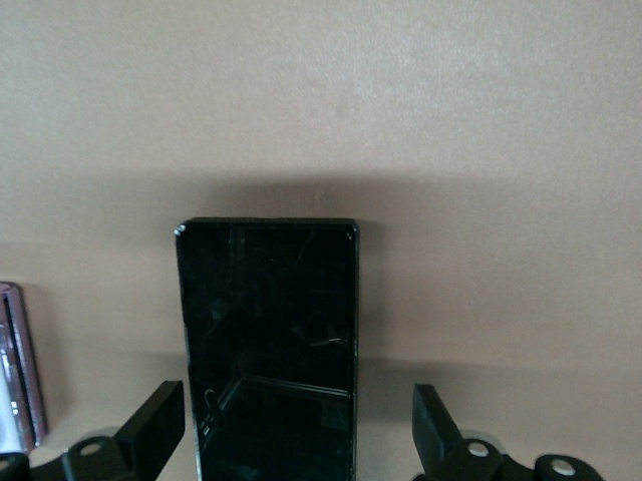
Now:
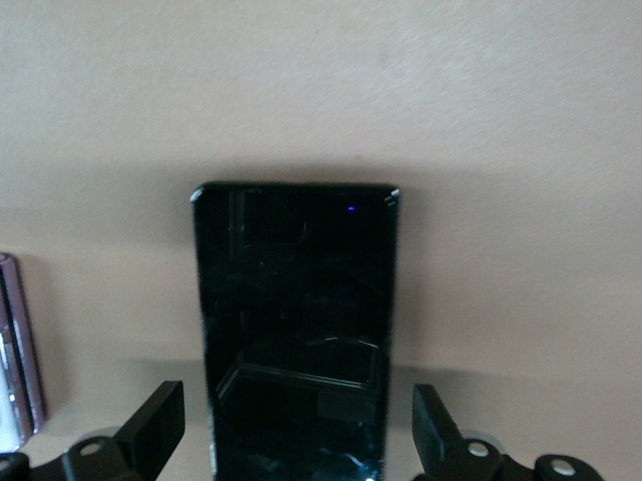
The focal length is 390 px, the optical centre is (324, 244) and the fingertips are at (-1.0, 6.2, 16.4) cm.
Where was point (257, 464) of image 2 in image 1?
[238, 473]
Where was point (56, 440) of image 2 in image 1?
[56, 451]
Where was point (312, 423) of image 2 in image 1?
[290, 432]
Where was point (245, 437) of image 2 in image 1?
[227, 448]
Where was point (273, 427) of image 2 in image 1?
[253, 437]
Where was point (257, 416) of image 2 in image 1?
[238, 427]
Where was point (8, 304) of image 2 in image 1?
[12, 327]
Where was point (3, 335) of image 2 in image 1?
[7, 354]
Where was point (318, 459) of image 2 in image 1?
[295, 467]
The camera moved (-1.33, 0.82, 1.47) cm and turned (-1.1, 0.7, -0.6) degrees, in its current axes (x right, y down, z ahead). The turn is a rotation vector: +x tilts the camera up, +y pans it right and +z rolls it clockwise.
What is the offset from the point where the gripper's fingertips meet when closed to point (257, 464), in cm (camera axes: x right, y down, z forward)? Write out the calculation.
Same point in image 1: (238, 473)
Lens distortion: small
Corrected for the turn = (238, 473) rotated by (1.1, -0.7, 0.6) degrees = (232, 463)
Shift in x = 232 - 257 = -25 px
Pixels from centre = 232 - 324 = -92 px
Depth = (focal length * move right - pixels from centre * move ahead) / shift = (390 * (-1.33) - (-92) * 1.47) / (-25) = (-518.7 - (-135.24)) / (-25) = -383.46 / (-25) = 15.3 cm
Right of the camera = (x - centre x) * depth / focal length = (257 - 324) * 15.3 / 390 = -2.6 cm
Down from the camera = (y - centre y) * depth / focal length = (464 - 244) * 15.3 / 390 = 8.6 cm
From the fingertips = (right, down, depth) - fingertips = (-2.6, 8.6, 15.3) - (-1.0, 6.2, 16.4) = (-1.6, 2.4, -1.1) cm
Between the fingers? no
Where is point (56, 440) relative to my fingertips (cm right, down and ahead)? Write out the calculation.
Same point in image 1: (56, 451)
Lens distortion: small
Corrected for the turn = (56, 451) rotated by (1.1, -0.7, 0.6) degrees = (50, 440)
Shift in x = 50 - 56 = -6 px, too small to triangulate
Depth ~ 17.8 cm
Right of the camera = (x - centre x) * depth / focal length = (56 - 324) * 17.8 / 390 = -12.2 cm
Down from the camera = (y - centre y) * depth / focal length = (440 - 244) * 17.8 / 390 = 8.9 cm
From the fingertips = (right, down, depth) - fingertips = (-12.2, 8.9, 17.8) - (-1.0, 6.2, 16.4) = (-11.2, 2.7, 1.4) cm
Between the fingers? no
